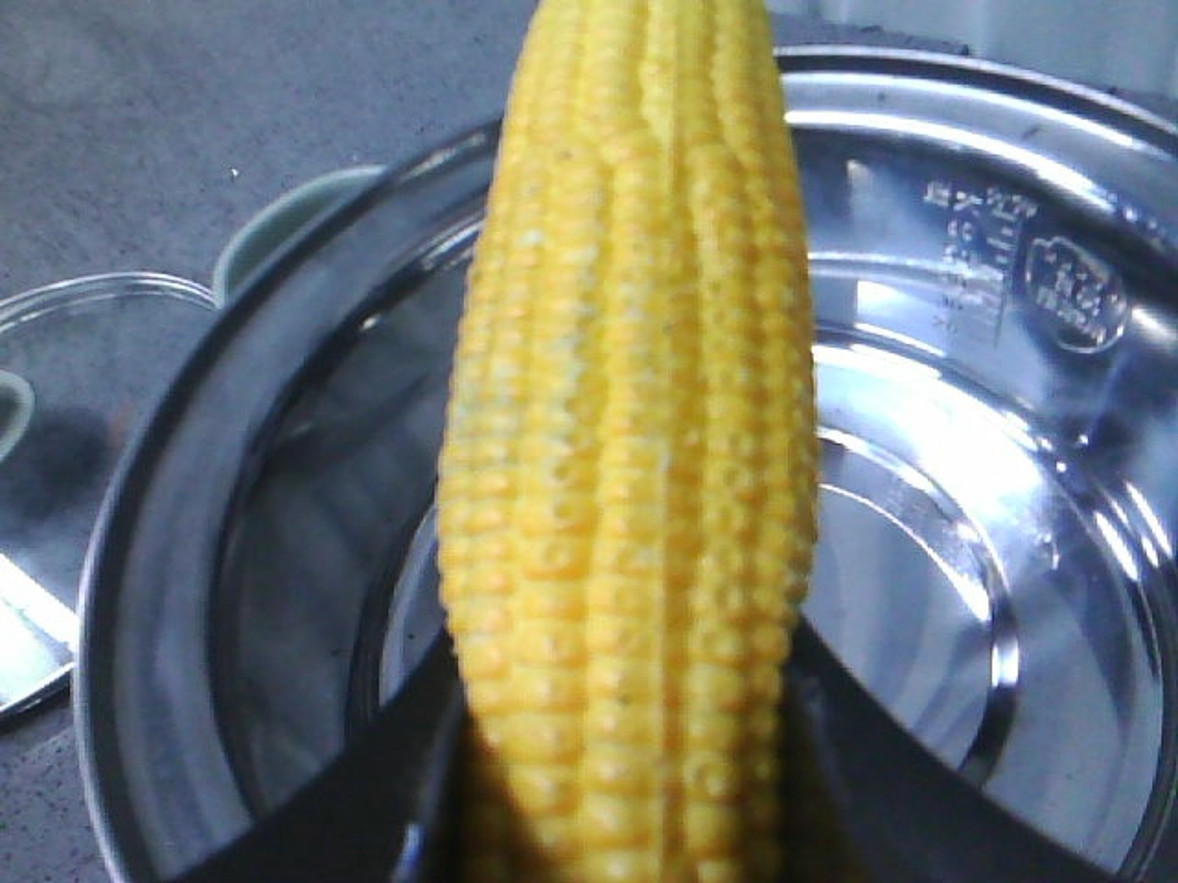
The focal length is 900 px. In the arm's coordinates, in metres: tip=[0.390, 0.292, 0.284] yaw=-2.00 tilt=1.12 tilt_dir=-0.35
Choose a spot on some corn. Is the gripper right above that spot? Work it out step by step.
Corn: pixel (632, 458)
Spot straight below the gripper: (601, 666)
Gap right in the picture ≈ 0.010 m
Gap up in the picture ≈ -0.003 m
Picture right, in the arm's axes = (cos(yaw), sin(yaw)) = (cos(-2.00), sin(-2.00)) = (-0.416, -0.909)
Picture up, in the arm's axes = (-sin(yaw), cos(yaw)) = (0.909, -0.416)
Move = gap right × picture right + gap up × picture up = 0.010 × (-0.416, -0.909) + (-0.003) × (0.909, -0.416) = (-0.007, -0.008) m
New position = tip + move = (0.390, 0.292) + (-0.007, -0.008) = (0.383, 0.284) m
Distance to move = √((-0.007)² + (-0.008)²) = 0.011 m
Lined up (within 0.02 m)? 0.011 < 0.02, so yes
